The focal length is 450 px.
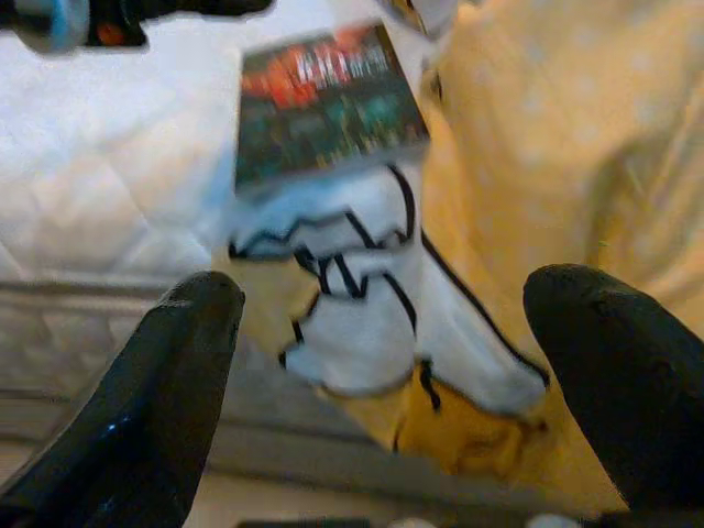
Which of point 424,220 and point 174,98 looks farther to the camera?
point 174,98

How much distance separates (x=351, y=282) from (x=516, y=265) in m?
0.111

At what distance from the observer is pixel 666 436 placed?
65 mm

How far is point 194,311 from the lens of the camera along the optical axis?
0.077 metres

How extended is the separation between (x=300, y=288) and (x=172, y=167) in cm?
15.0

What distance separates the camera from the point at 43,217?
36.9 centimetres

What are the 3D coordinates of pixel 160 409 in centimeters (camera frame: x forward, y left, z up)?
(6.2, 2.6, -2.1)

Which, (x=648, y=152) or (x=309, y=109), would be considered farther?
(x=309, y=109)

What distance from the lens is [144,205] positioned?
1.167 ft

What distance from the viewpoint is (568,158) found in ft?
0.733

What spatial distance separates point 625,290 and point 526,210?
0.168 m

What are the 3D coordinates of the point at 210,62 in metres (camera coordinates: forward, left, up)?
(0.455, 0.142, 0.203)

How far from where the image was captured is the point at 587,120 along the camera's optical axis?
22.4cm

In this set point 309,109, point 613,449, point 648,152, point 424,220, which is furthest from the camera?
point 309,109

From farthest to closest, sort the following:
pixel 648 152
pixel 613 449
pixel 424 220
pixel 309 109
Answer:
pixel 309 109 → pixel 424 220 → pixel 648 152 → pixel 613 449

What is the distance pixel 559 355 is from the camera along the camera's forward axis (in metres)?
0.092

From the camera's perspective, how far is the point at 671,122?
0.221 metres

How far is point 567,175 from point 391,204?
0.375ft

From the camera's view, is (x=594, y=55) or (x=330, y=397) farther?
(x=330, y=397)

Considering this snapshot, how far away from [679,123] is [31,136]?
0.491 m

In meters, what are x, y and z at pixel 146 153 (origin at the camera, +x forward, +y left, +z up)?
(0.375, 0.170, 0.090)

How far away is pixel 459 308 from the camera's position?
0.282 meters

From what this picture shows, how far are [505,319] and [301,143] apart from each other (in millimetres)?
188
